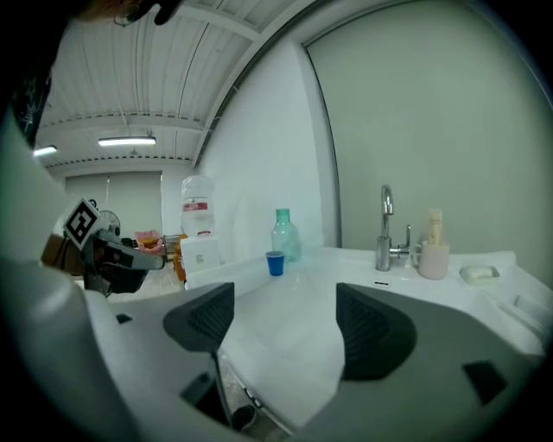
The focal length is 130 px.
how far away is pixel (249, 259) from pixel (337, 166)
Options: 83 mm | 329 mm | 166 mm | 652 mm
652 mm

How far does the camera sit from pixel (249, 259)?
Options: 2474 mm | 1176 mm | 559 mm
559 mm

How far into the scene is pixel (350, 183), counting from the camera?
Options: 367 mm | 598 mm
598 mm

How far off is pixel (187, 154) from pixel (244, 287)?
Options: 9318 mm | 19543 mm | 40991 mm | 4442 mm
4442 mm

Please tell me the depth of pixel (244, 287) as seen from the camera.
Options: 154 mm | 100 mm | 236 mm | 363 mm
363 mm

